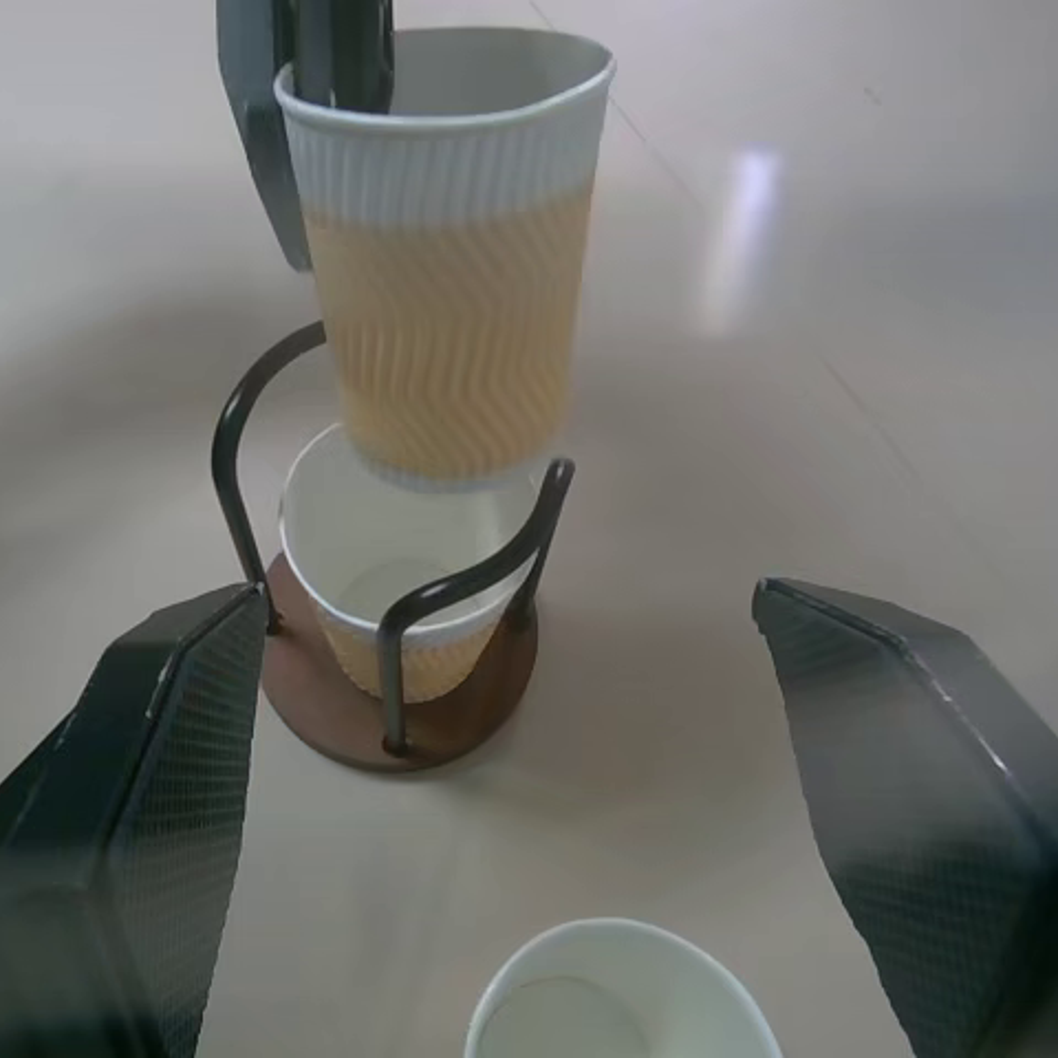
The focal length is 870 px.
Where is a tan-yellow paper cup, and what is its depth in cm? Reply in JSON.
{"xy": [444, 199], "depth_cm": 15.1}
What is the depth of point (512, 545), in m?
0.215
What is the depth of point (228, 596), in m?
0.095
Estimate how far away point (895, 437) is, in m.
0.387
